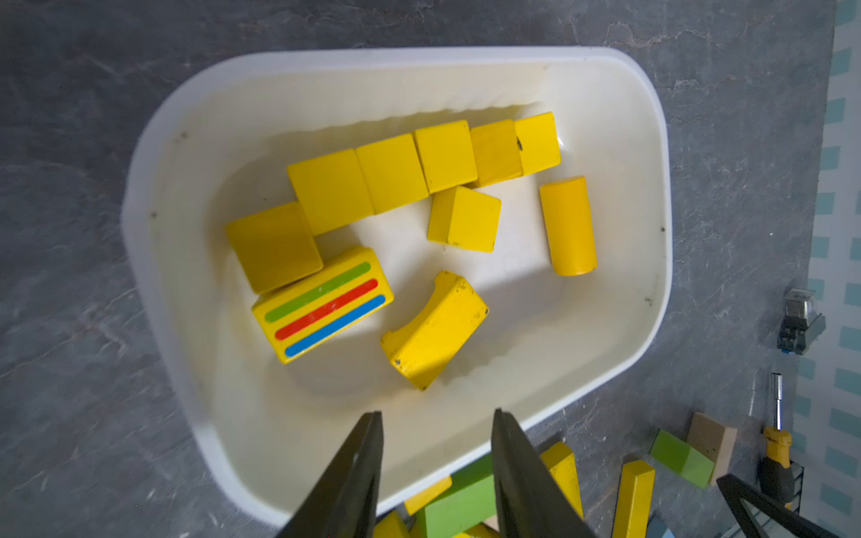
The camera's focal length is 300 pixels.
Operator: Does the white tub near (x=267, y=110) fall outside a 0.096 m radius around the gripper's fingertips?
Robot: yes
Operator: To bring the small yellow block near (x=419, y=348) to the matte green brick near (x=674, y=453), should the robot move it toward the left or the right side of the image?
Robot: right
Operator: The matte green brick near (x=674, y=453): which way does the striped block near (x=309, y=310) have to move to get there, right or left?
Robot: right
